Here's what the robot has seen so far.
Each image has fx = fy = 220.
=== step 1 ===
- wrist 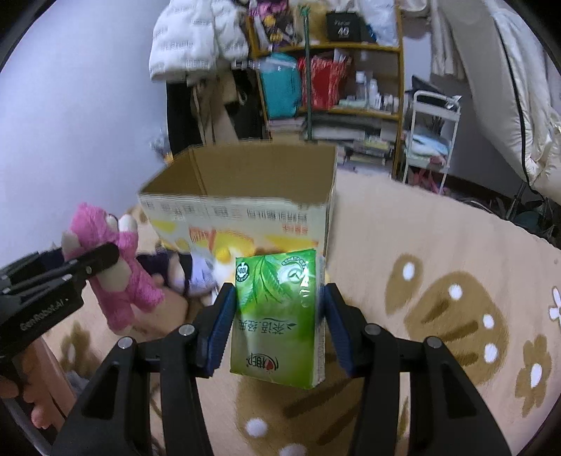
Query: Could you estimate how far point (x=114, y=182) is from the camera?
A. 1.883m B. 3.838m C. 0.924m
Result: C
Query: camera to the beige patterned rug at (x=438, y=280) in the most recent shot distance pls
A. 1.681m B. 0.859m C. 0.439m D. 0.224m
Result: D
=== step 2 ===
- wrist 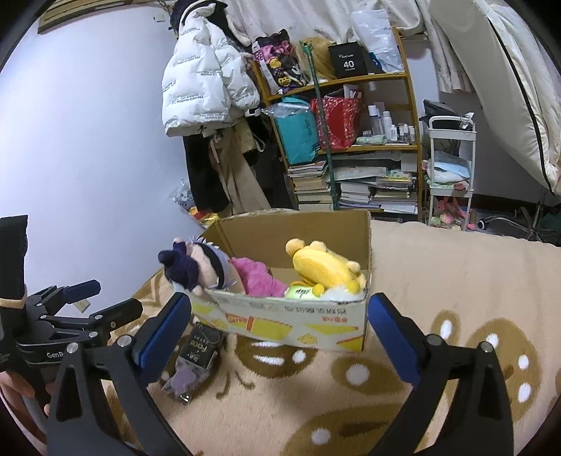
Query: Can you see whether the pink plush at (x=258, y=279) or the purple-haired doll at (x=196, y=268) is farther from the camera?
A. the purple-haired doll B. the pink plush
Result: B
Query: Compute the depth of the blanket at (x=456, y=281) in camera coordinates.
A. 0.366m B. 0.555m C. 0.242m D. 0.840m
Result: C
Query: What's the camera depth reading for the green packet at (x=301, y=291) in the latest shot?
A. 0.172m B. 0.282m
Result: B
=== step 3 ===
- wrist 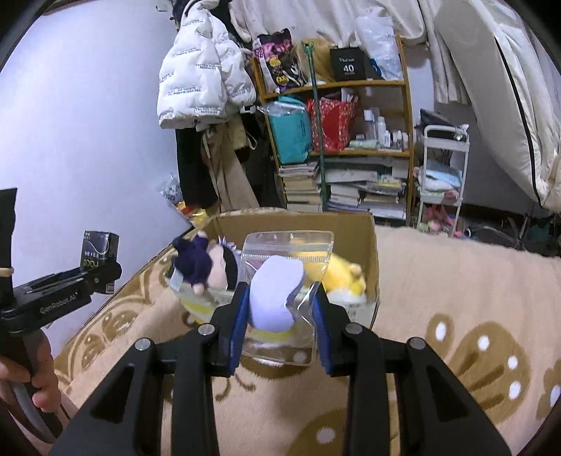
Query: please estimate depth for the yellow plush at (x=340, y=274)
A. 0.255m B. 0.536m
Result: A
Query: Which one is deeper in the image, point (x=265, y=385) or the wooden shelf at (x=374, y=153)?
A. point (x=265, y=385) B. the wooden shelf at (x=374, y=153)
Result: B
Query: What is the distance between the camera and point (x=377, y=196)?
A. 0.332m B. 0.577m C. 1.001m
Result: C
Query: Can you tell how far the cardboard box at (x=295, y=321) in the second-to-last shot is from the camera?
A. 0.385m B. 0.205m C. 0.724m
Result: B
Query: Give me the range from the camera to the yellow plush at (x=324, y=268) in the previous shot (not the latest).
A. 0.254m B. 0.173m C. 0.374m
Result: A
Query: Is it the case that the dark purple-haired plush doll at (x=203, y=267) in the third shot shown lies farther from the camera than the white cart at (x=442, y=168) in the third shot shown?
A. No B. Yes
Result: A
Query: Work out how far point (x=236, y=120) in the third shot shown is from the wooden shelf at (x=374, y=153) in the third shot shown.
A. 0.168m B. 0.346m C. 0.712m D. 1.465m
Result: C
